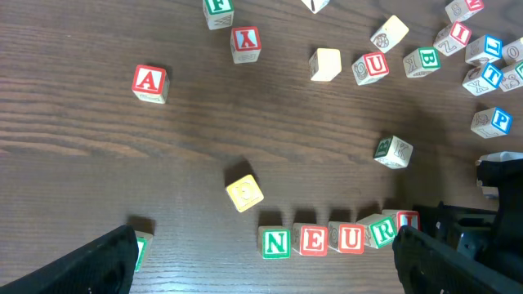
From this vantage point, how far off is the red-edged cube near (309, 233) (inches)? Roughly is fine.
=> around 11 inches
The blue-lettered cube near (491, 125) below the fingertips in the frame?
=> no
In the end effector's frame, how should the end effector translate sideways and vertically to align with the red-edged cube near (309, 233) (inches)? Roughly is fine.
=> 2 inches to the right, 5 inches down
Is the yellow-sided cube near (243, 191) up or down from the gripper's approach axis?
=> down
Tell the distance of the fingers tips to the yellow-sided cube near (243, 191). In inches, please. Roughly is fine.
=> around 7 inches
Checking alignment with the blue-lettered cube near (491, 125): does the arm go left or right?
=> right
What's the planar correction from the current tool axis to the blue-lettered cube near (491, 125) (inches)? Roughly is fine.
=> 12 inches to the right, 2 inches down
